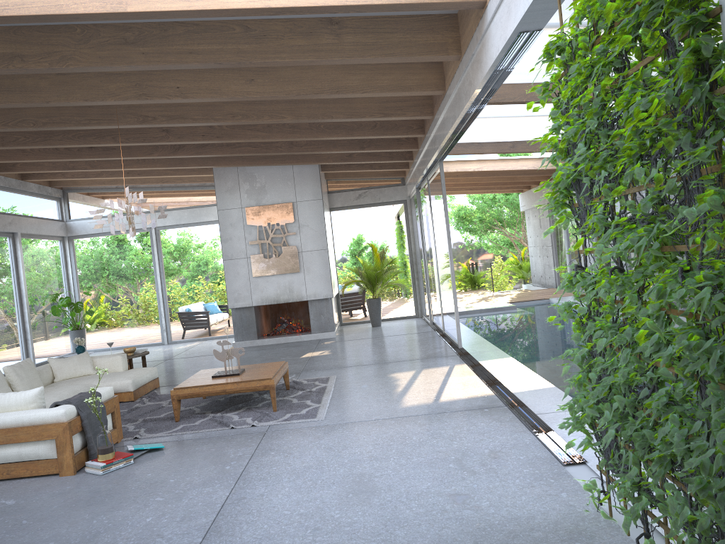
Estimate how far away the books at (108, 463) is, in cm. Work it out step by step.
Edges: (86, 467), (131, 453)
Actual size ~ 38.0 cm
Size in pixels = sqrt((131 - 86)**2 + (467 - 453)**2) = 47 px
Focal length ~ 630 px
Depth = focal length * actual size / size in pixels = 630 * 38.0 / 47 = 509.4 cm
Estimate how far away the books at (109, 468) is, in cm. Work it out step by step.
Edges: (85, 471), (133, 462)
Actual size ~ 38.7 cm
Size in pixels = sqrt((133 - 85)**2 + (471 - 462)**2) = 49 px
Depth = focal length * actual size / size in pixels = 630 * 38.7 / 49 = 497.6 cm
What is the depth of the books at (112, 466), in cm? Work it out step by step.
Edges: (85, 467), (133, 462)
Actual size ~ 38.4 cm
Size in pixels = sqrt((133 - 85)**2 + (467 - 462)**2) = 48 px
Depth = focal length * actual size / size in pixels = 630 * 38.4 / 48 = 504.0 cm
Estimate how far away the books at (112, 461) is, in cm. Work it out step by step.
Edges: (88, 467), (129, 452)
Actual size ~ 34.7 cm
Size in pixels = sqrt((129 - 88)**2 + (467 - 452)**2) = 44 px
Depth = focal length * actual size / size in pixels = 630 * 34.7 / 44 = 496.8 cm
